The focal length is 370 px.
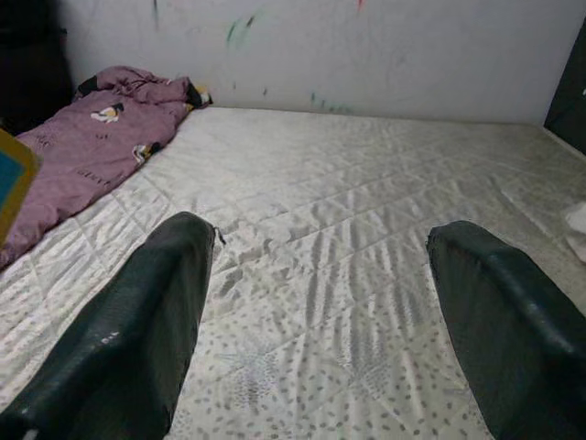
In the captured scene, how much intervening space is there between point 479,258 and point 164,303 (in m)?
0.06

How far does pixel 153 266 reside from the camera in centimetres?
6.8

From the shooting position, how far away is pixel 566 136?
46.81 inches

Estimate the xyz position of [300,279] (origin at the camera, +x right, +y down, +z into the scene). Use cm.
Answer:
(1.2, 10.4, 62.7)

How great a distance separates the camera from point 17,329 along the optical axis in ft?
1.74

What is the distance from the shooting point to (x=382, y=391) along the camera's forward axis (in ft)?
1.50

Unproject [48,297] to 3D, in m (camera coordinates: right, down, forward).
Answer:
(-0.384, 0.126, 0.584)

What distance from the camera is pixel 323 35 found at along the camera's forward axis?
4.252 feet

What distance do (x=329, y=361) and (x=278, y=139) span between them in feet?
2.64

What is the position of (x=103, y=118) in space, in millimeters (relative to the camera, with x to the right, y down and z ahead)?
(-602, -312, 1180)

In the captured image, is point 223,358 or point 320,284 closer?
point 223,358

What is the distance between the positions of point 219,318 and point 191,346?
489mm

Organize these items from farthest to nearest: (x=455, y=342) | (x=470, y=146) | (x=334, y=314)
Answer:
(x=470, y=146), (x=334, y=314), (x=455, y=342)

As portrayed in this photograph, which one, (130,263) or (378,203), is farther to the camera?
(378,203)

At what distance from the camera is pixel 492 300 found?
0.07m

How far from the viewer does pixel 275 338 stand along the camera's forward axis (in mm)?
521

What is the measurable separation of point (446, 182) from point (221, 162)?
23.33 inches

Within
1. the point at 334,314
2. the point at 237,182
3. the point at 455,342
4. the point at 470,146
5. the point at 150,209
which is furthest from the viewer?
the point at 470,146

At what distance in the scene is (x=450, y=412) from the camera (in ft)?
1.43

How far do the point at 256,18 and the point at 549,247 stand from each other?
1.13 m

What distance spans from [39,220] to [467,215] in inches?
34.58

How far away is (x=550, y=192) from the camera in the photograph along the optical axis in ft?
2.99

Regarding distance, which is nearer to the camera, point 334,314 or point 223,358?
point 223,358
